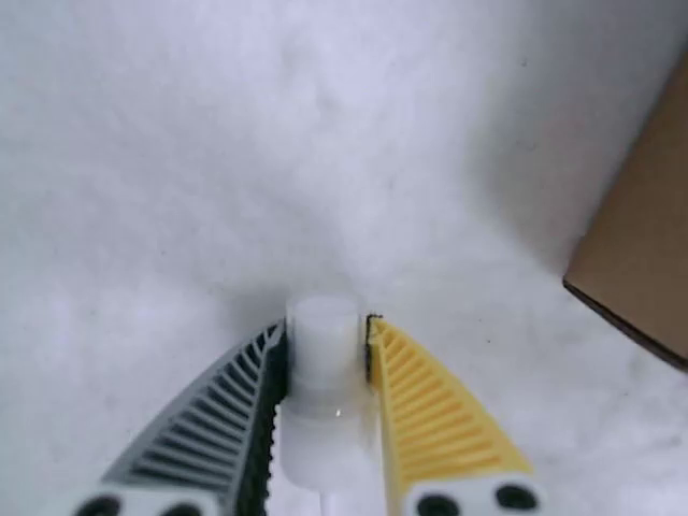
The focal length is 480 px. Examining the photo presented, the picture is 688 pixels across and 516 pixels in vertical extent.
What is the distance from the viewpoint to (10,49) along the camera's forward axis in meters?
0.12

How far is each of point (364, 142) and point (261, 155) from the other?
2.8 cm

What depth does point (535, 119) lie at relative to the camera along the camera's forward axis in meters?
0.13

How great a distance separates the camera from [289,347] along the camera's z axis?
4.67 inches

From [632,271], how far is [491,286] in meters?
0.04

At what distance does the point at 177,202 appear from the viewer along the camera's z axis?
13.2 cm

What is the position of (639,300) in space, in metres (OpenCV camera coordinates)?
(0.062, 0.008, 0.103)

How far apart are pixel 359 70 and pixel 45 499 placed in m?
0.16

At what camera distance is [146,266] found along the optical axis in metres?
0.14

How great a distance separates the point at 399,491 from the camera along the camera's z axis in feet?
0.26

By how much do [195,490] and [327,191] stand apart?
80 mm

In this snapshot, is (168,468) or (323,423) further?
(323,423)

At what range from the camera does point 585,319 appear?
0.453 ft

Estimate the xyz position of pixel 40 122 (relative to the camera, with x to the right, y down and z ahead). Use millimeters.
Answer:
(-81, -36, 128)

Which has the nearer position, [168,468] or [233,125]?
[168,468]

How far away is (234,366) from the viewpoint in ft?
0.35

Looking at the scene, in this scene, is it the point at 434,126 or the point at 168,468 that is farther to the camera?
the point at 434,126

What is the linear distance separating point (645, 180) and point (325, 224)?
0.08m

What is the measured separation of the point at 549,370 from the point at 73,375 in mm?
138

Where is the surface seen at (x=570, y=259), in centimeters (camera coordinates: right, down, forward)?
(6.2, 0.0, 13.5)

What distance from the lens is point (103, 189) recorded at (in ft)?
0.43
